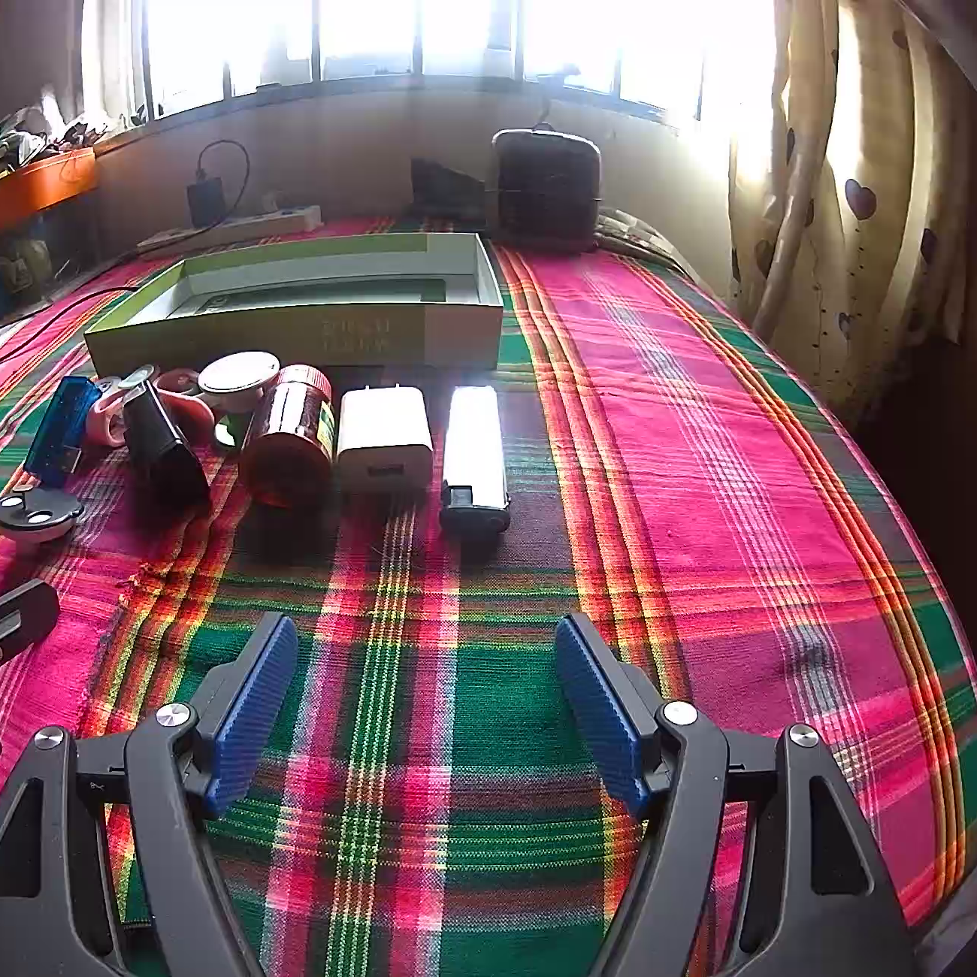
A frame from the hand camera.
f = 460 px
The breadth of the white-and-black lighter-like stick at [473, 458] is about 2.2 centimetres.
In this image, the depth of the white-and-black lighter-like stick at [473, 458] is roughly 16.4 centimetres.
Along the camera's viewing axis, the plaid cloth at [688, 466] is 17.7 centimetres out.
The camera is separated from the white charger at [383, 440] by 15.4 centimetres.
